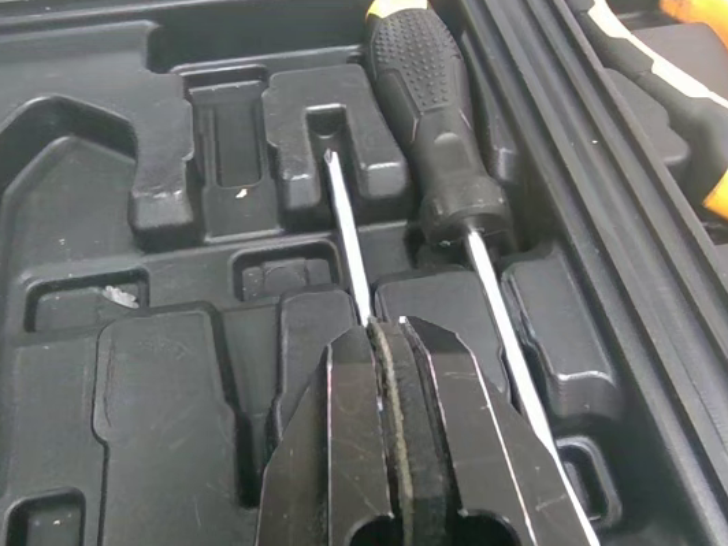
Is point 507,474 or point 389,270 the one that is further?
point 389,270

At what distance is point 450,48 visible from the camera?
0.15m

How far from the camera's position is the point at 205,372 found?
0.10 meters

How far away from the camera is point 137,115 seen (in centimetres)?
13.9

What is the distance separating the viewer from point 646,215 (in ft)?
0.37

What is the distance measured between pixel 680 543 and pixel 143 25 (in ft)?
0.58

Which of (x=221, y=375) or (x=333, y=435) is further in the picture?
(x=221, y=375)

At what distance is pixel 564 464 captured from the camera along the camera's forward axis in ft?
0.34

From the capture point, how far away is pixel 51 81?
14.5cm

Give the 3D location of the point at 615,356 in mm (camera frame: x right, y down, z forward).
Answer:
(47, 16, 102)

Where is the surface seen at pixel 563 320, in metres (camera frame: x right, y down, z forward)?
(0.039, 0.010, 0.107)

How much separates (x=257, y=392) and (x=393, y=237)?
0.05 metres

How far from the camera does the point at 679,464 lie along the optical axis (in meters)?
0.09

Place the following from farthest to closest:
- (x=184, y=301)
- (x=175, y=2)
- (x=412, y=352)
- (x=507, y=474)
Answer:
(x=175, y=2), (x=184, y=301), (x=412, y=352), (x=507, y=474)

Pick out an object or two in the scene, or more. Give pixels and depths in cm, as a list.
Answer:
- screwdriver (345,226): 12.5 cm

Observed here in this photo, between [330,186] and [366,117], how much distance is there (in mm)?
22

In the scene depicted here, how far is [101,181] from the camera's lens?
139 mm

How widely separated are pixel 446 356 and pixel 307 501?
3.0 centimetres
